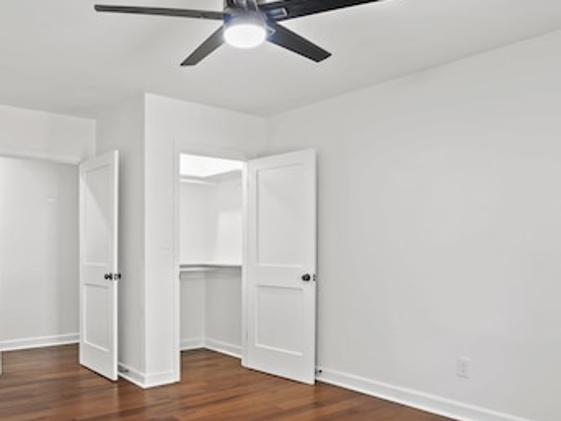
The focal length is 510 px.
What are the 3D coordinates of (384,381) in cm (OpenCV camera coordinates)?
(82, 137, 410)

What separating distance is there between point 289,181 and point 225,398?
202 cm

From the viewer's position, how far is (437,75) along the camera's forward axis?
398 cm

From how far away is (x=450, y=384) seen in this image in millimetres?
3699

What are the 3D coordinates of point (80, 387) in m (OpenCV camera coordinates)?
(-1.73, 1.53, 4.19)

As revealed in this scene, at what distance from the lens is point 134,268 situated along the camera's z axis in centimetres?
448

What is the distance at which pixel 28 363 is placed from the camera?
5.05 meters

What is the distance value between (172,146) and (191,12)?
88.2 inches

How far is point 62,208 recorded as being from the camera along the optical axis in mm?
6355

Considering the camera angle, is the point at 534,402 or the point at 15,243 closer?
the point at 534,402

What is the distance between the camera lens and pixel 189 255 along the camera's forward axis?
20.8 ft

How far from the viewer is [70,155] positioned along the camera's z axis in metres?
5.10

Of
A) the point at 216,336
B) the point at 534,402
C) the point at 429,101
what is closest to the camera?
the point at 534,402

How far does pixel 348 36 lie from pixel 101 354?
136 inches

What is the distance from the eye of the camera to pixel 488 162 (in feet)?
12.0

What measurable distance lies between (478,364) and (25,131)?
4408 millimetres

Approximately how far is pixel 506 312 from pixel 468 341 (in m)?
0.34

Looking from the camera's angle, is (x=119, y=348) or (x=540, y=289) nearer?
(x=540, y=289)

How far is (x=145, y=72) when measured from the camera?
395 centimetres

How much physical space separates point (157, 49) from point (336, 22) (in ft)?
3.93

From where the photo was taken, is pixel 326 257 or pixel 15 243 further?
pixel 15 243

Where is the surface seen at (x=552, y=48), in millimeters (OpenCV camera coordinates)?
(1639, -971, 3425)

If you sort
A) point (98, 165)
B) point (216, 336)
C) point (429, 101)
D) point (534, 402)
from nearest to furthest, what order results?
point (534, 402) → point (429, 101) → point (98, 165) → point (216, 336)
